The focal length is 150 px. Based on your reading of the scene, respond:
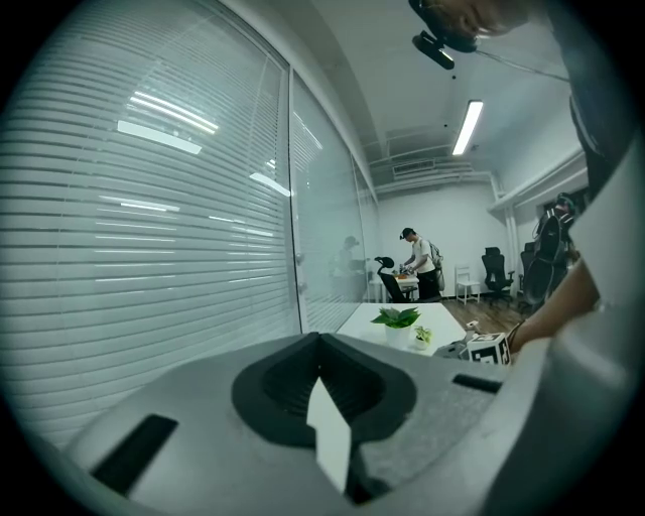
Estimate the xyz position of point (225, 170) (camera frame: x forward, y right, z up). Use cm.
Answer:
(30.0, -23.6, 21.0)

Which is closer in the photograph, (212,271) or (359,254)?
(212,271)

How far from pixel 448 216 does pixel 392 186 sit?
57.38 inches

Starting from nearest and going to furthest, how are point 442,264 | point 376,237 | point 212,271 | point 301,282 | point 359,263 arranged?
point 212,271
point 301,282
point 359,263
point 376,237
point 442,264

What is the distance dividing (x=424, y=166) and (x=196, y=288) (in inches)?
141.45

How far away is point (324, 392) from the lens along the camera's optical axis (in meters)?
0.34

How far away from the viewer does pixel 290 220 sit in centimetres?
49.8

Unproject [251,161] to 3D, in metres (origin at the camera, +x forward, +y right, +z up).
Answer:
(0.370, -0.206, 0.277)

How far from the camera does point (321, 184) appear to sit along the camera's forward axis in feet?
2.48

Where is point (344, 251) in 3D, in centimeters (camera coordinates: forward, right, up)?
(95.8, 13.2, 4.1)

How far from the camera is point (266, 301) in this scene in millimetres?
395

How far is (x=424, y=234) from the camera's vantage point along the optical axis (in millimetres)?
3010

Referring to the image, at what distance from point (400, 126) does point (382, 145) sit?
0.51 metres

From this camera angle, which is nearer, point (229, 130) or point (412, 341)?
point (229, 130)

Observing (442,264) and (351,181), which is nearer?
(351,181)

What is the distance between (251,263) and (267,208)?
17.4 centimetres

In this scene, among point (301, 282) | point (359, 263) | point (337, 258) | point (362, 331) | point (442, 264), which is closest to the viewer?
point (301, 282)

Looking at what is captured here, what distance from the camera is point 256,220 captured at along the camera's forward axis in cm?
38.6

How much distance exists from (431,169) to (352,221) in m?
2.65

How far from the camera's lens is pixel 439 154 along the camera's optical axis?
2.42 m

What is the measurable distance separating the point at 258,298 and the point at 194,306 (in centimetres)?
16.3

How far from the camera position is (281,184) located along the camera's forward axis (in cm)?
47.9

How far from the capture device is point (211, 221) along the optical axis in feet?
0.90
